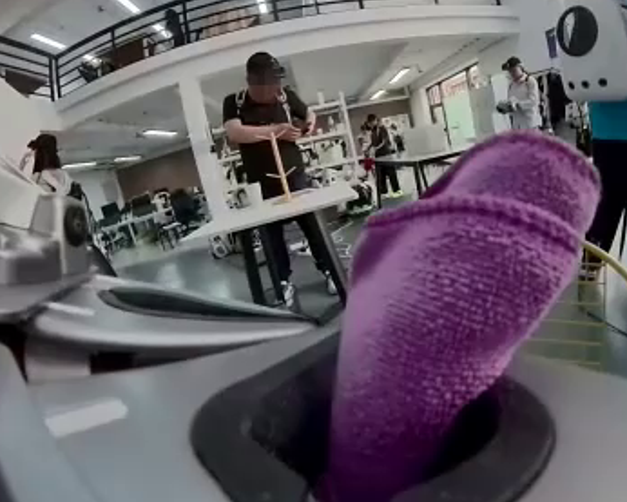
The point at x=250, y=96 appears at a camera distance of 1.4 metres.
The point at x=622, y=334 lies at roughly 0.7 metres from the camera.
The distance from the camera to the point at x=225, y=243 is 3.3 metres.
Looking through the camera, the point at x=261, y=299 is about 1.2 metres away.
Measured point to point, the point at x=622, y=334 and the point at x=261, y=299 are 1.5 metres apart.
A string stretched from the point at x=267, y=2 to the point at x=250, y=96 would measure 3.1 metres.
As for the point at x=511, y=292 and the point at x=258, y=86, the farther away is the point at x=258, y=86.
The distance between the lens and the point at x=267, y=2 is 3.0 metres.
